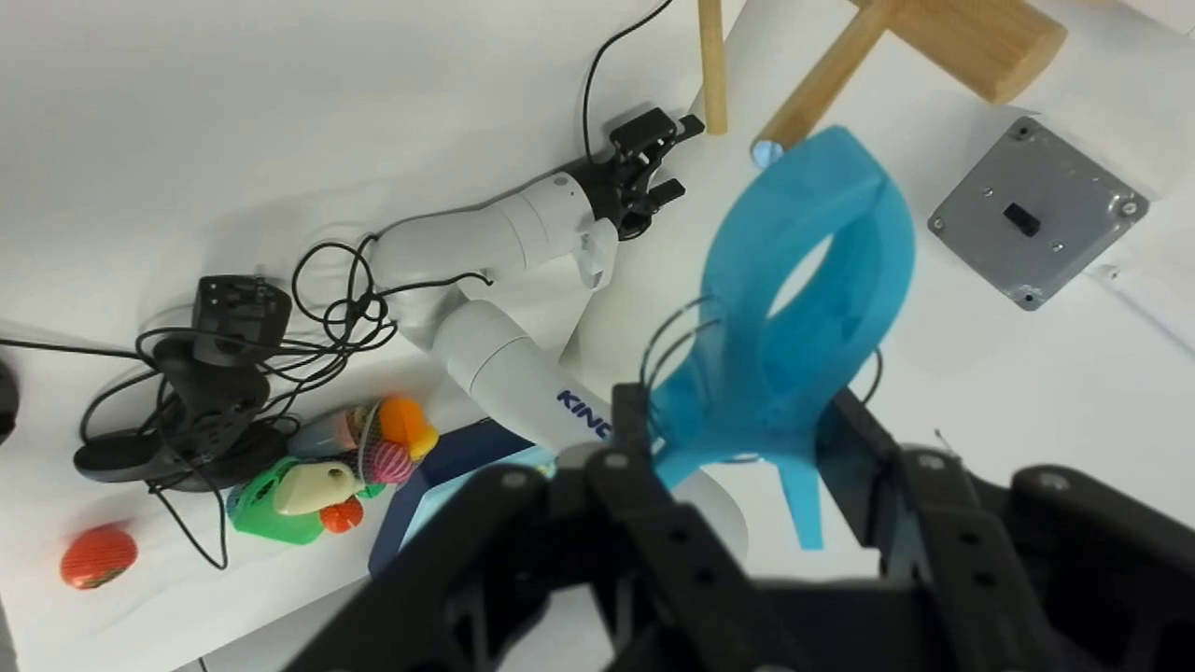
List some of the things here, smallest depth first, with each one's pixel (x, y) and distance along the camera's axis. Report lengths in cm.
- wooden stick: [805, 108], 15.5 cm
- wooden mallet: [996, 49], 16.9 cm
- wooden stick: [713, 105], 26.9 cm
- black joystick controller: [246, 318], 52.3 cm
- orange toy: [98, 556], 67.2 cm
- green plastic toy: [253, 511], 73.0 cm
- orange toy: [341, 518], 80.5 cm
- blue box: [457, 454], 99.8 cm

